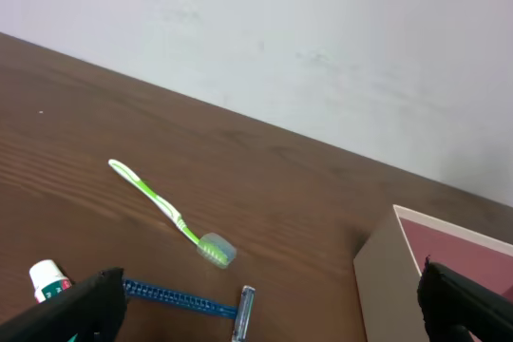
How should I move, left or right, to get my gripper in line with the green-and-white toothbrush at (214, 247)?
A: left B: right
A: left
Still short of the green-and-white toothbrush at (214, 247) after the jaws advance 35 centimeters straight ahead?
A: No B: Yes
A: No
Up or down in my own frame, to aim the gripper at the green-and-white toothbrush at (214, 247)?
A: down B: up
A: down
